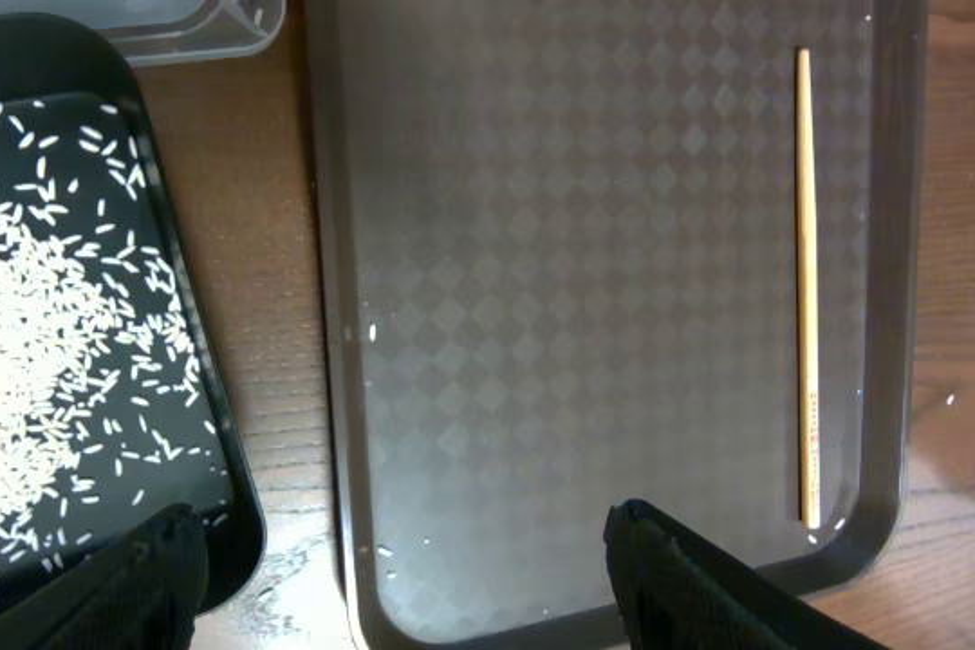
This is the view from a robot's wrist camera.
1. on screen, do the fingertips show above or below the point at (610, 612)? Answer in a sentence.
The fingertips appear above the point at (610, 612) in the frame.
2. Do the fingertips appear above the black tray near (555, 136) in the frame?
No.
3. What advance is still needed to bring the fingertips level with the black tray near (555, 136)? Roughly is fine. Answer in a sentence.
Depth-wise, along the approach, the black tray near (555, 136) lies in front of the fingers by 19 cm.
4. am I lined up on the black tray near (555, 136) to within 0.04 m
no
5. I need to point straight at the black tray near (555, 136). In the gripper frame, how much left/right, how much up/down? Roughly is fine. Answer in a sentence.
The alignment correction needed for the black tray near (555, 136) in the tool frame is 7 cm right and 3 cm up.
